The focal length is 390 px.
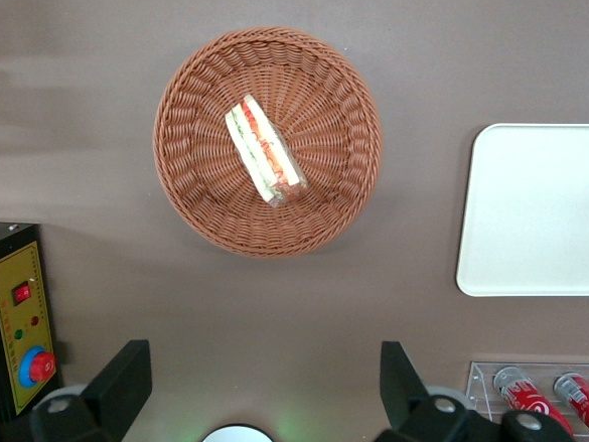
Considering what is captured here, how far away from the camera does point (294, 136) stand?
0.533m

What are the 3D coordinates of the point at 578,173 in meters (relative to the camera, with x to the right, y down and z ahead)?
(0.416, -0.069, 0.565)

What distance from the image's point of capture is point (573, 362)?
2.153 ft

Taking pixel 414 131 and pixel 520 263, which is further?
pixel 520 263

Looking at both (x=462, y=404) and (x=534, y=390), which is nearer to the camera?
(x=462, y=404)

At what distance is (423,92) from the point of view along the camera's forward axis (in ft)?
1.755

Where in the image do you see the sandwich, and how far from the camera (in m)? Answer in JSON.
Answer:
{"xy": [264, 149], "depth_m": 0.464}

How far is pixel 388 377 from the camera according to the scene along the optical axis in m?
0.133

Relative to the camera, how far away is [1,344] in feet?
1.670

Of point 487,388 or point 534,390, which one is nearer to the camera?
point 534,390

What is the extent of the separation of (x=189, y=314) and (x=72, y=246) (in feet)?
0.679

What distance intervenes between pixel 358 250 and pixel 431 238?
0.368 feet

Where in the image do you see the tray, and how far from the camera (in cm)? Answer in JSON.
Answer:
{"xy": [541, 211], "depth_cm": 58.1}

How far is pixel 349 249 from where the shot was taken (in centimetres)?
59.9

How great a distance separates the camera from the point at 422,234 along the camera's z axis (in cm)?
59.3

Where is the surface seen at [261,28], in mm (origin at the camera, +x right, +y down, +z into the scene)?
(-39, -228, 462)

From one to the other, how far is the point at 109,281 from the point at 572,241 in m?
0.723

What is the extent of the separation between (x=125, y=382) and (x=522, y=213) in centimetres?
60.8

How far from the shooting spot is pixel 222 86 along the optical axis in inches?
20.61

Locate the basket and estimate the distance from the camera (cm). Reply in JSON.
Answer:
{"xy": [189, 126], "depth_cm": 53.6}
